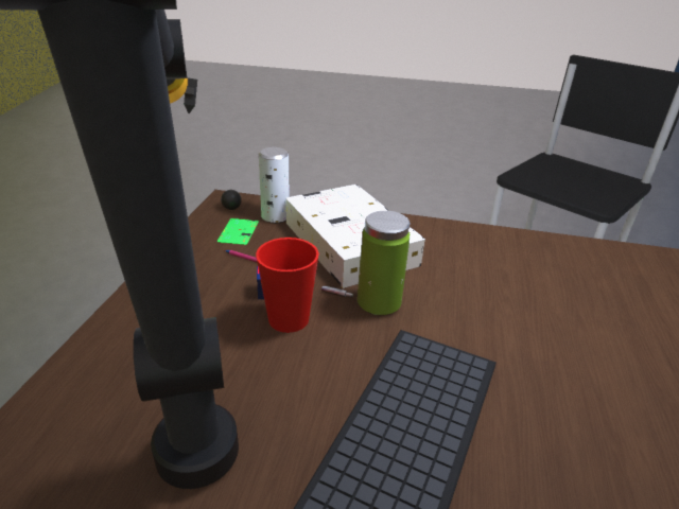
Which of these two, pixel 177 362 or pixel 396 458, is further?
pixel 396 458

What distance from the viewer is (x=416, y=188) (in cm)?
289.5

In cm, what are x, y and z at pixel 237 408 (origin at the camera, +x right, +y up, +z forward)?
(-11.9, -17.9, 58.6)

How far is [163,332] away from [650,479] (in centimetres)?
51.0

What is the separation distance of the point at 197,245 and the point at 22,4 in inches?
27.18

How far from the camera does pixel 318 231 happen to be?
2.717 feet

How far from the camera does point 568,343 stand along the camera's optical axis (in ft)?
2.314

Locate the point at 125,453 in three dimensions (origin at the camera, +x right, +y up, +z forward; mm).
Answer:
(-225, -210, 531)

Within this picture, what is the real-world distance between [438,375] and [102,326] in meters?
0.457

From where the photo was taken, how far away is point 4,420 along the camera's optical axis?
55.9cm

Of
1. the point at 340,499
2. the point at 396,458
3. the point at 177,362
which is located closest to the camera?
the point at 177,362

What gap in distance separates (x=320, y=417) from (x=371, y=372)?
0.095 metres

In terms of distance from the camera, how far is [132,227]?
0.301 meters

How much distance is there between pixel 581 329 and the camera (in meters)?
0.731

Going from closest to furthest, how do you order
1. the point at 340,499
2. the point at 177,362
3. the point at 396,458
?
the point at 177,362 < the point at 340,499 < the point at 396,458

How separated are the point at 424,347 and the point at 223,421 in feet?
0.897

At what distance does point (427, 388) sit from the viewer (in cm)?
60.6

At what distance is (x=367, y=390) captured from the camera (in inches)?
23.59

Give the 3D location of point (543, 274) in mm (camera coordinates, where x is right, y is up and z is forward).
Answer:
(338, -33, 846)

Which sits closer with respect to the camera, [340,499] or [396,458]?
[340,499]

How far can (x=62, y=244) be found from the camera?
2.260 meters

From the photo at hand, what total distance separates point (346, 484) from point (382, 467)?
0.042 m
